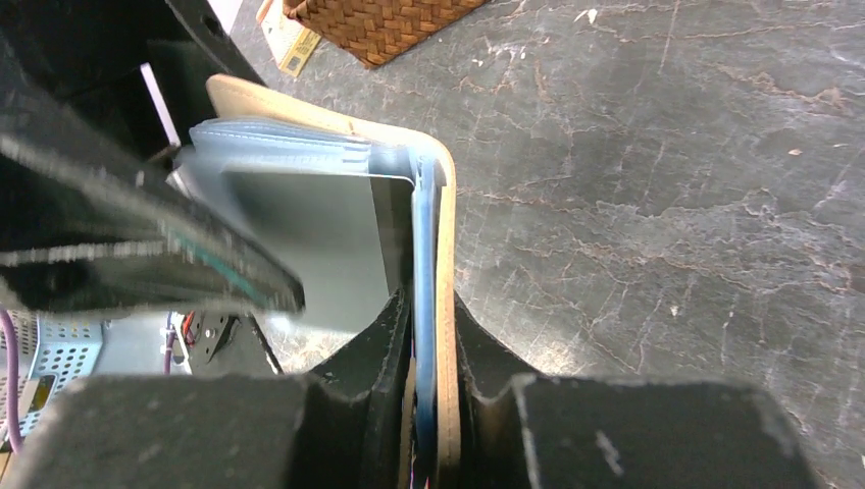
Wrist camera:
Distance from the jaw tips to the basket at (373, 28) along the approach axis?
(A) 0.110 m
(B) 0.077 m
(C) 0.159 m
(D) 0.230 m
D
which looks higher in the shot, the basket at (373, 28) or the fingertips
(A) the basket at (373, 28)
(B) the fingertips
A
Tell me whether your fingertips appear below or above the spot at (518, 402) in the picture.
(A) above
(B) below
A
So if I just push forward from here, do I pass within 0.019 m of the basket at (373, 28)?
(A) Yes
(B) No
B
